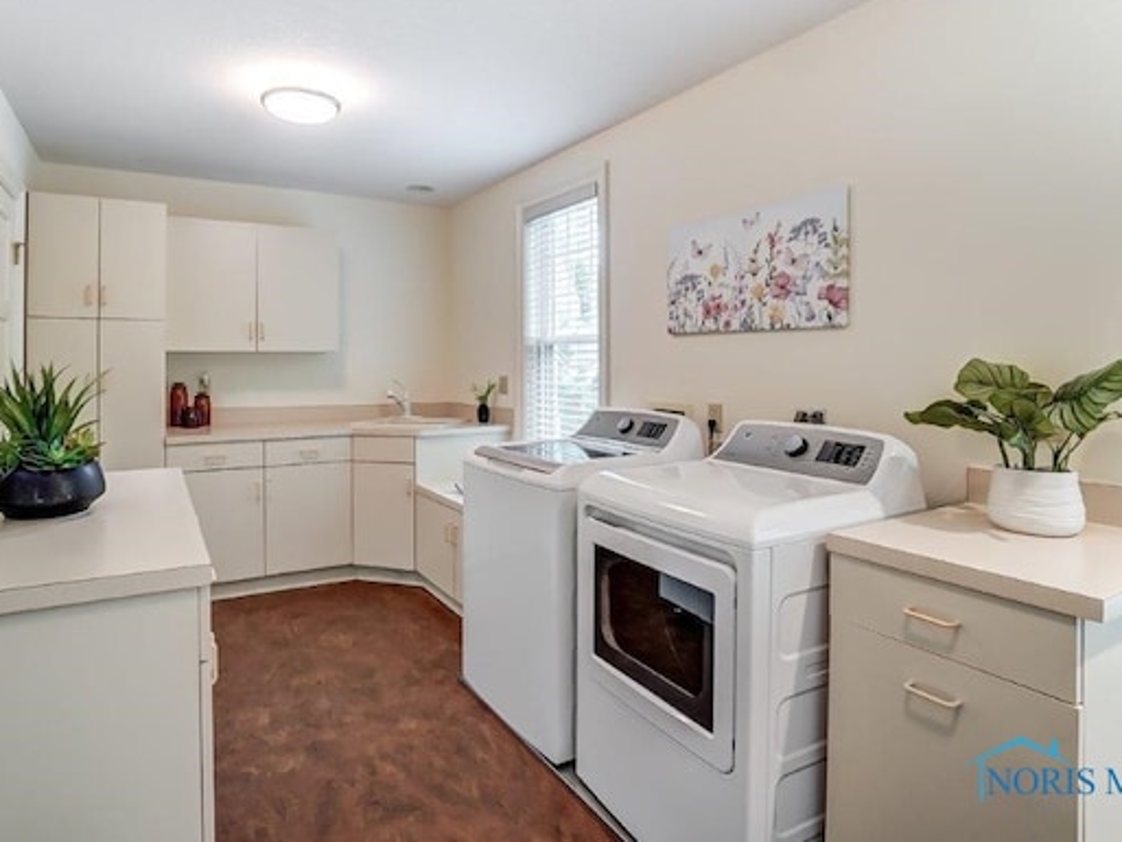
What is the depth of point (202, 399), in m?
3.967
